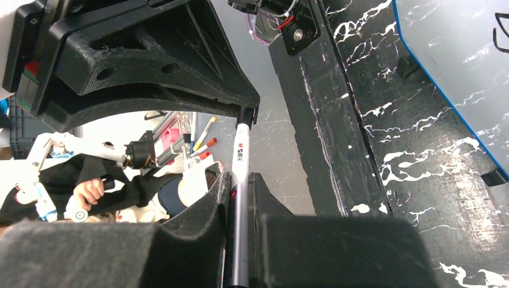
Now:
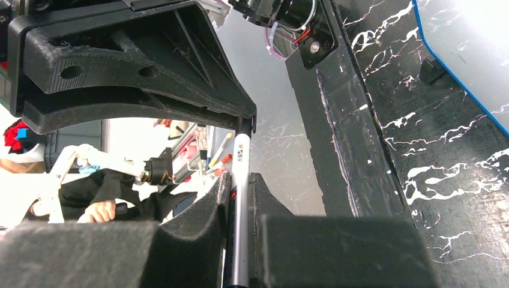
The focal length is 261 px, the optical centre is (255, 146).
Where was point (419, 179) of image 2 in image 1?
[393, 163]
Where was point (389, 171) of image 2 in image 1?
[367, 156]
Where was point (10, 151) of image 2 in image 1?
out of view
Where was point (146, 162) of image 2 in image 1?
[126, 146]
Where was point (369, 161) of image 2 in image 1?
[349, 146]
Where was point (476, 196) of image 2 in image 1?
[440, 178]
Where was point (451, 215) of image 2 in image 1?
[419, 194]
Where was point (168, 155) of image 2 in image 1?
[149, 138]
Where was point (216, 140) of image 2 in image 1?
[199, 123]
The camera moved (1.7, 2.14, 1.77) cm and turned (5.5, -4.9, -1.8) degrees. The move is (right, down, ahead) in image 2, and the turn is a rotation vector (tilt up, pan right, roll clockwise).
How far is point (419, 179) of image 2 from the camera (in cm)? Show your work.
Same point in image 1: (393, 163)
Lens distortion: small
With the camera's turn undone = (393, 163) rotated by (-5.5, 4.9, 1.8) degrees = (424, 195)
Disparity in y = 195 - 179 = 16 px
Pixels from centre = 195 - 146 = 49 px
Depth = (focal length * move down - pixels from centre * move ahead) / disparity = (261 * 2.14 - 49 * 1.77) / 16 = (558.54 - 86.73) / 16 = 471.81 / 16 = 29.5 cm
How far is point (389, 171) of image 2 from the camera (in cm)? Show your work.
Same point in image 1: (367, 156)
Lens distortion: small
With the camera's turn undone = (367, 156) rotated by (-5.5, 4.9, 1.8) degrees = (395, 186)
Disparity in y = 186 - 171 = 15 px
Pixels from centre = 186 - 146 = 40 px
Depth = (focal length * move down - pixels from centre * move ahead) / disparity = (261 * 2.14 - 40 * 1.77) / 15 = (558.54 - 70.8) / 15 = 487.74 / 15 = 32.5 cm
